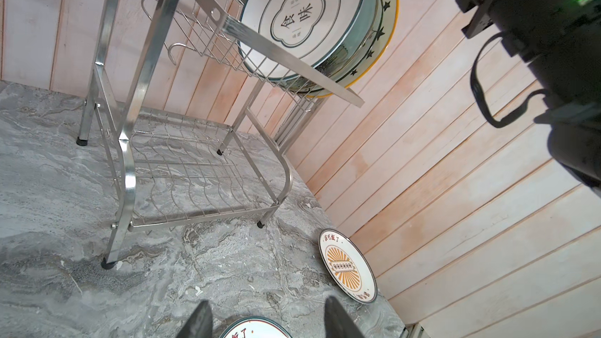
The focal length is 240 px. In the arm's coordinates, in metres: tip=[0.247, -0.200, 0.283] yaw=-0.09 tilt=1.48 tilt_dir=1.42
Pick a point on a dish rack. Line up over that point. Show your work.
Dish rack: pixel (126, 176)
Where the gripper would land: below the image
Error right in the image ≈ -0.104 m
Error up in the image ≈ 0.163 m
Image right, in the arm's axes = (cos(yaw), sin(yaw)) = (cos(-0.09), sin(-0.09)) = (0.996, -0.090)
Image up, in the arm's axes = (-sin(yaw), cos(yaw)) = (0.090, 0.996)
Move = error right × image right + error up × image up = -0.104 × (0.996, -0.090) + 0.163 × (0.090, 0.996) = (-0.089, 0.172) m
New position = tip + move = (0.247, -0.200) + (-0.089, 0.172) = (0.158, -0.028) m
Distance to move = √((-0.089)² + 0.172²) = 0.194 m
Lined up before moving (within 0.02 m)? 0.194 ≥ 0.02, so no
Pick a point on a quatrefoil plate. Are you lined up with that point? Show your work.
Quatrefoil plate: pixel (303, 14)
Where the gripper would land: below the image
Error right in the image ≈ -0.004 m
Error up in the image ≈ 0.356 m
Image right, in the arm's axes = (cos(yaw), sin(yaw)) = (cos(-0.09), sin(-0.09)) = (0.996, -0.090)
Image up, in the arm's axes = (-sin(yaw), cos(yaw)) = (0.090, 0.996)
Move = error right × image right + error up × image up = -0.004 × (0.996, -0.090) + 0.356 × (0.090, 0.996) = (0.028, 0.355) m
New position = tip + move = (0.247, -0.200) + (0.028, 0.355) = (0.275, 0.155) m
Distance to move = √(0.028² + 0.355²) = 0.356 m
Lined up (within 0.02 m)? 0.356 ≥ 0.02, so no
